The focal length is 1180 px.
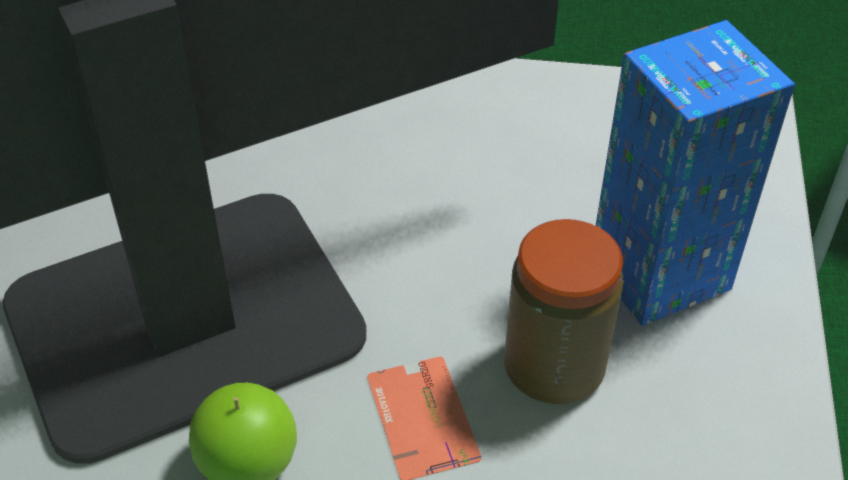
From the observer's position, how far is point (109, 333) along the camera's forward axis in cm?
80.5

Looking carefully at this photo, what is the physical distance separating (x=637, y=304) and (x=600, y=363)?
0.08m

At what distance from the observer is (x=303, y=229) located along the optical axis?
2.856ft

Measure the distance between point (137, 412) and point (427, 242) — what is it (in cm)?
24.5

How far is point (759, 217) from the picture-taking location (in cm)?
89.5

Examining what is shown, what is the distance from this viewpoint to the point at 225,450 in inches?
27.35

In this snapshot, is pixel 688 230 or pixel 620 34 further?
pixel 620 34

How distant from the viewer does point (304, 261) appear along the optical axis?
0.85 m

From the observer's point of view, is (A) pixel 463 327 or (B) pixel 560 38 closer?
(A) pixel 463 327

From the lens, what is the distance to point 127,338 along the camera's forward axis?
0.80 meters

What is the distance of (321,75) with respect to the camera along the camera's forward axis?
28.53 inches

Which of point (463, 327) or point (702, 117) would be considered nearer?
point (702, 117)

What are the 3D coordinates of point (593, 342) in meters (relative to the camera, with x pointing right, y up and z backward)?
(0.105, -0.063, -0.730)

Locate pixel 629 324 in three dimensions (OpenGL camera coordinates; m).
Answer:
(0.143, -0.059, -0.825)

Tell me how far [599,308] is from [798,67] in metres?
1.81

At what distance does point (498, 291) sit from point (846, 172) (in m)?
1.15

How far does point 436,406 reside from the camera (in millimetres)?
777

